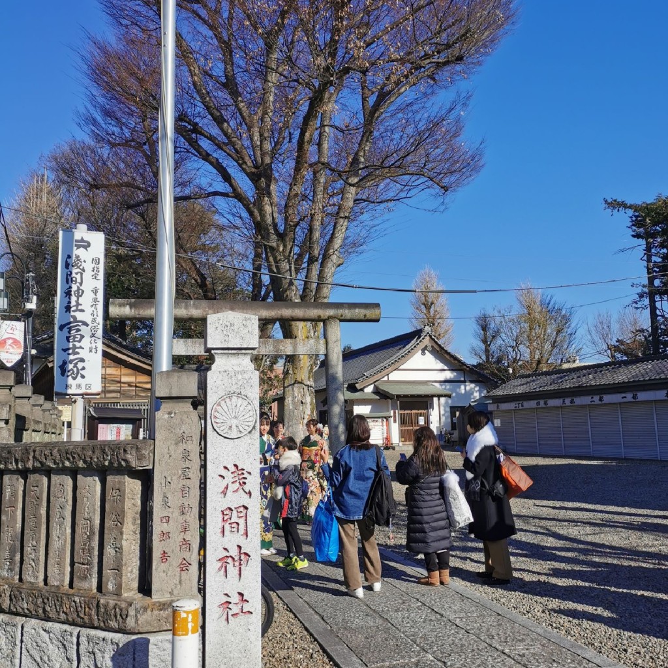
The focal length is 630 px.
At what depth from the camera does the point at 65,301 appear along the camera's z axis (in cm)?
1048

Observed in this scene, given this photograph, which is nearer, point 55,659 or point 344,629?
point 55,659

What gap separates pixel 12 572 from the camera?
462cm

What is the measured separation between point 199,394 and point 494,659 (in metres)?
3.31

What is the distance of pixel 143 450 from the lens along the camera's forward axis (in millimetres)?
4129

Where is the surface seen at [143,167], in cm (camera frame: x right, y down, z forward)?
(-529, -462, 1747)

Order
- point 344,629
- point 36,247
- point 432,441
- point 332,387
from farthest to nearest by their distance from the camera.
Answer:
point 36,247, point 332,387, point 432,441, point 344,629

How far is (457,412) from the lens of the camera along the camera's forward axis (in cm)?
3675

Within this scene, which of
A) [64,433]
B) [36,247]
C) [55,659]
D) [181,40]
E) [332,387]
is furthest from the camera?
[36,247]

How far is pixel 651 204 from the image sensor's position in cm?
2730

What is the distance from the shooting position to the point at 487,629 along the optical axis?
5.07 meters

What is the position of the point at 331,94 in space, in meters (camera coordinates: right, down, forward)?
(-0.06, -5.19, 13.62)

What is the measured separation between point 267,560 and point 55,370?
487cm

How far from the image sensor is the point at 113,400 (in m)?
21.9

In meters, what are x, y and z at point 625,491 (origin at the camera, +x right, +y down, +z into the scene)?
(6.82, 3.69, 14.70)

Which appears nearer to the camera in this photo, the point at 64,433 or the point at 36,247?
the point at 64,433

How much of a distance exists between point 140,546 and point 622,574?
221 inches

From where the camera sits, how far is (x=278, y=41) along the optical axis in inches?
501

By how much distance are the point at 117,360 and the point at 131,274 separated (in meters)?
4.10

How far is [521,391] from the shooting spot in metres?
29.4

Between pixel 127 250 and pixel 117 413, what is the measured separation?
8.05 metres

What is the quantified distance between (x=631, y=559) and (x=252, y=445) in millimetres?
5995

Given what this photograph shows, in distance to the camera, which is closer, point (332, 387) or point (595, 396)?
point (332, 387)
